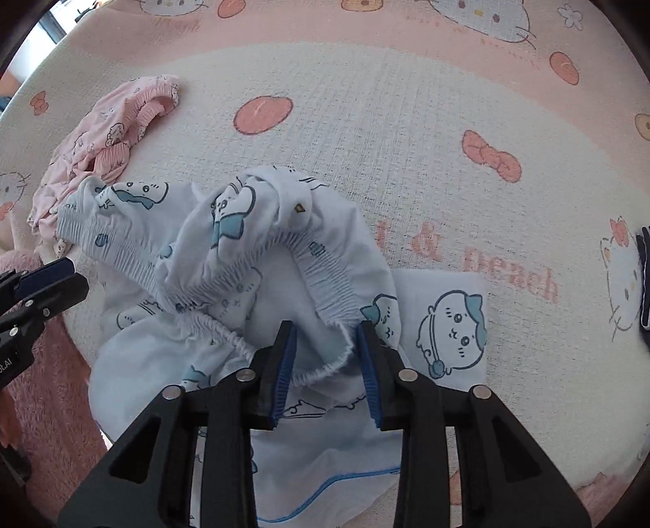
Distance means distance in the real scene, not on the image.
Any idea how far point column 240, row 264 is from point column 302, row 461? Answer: around 0.106 meters
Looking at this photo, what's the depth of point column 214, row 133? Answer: around 0.178 meters
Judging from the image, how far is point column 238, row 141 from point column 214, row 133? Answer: around 0.032 meters
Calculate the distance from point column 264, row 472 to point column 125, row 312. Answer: around 0.123 meters
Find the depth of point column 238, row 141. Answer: around 0.170 meters
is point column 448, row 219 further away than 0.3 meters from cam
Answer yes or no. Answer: no
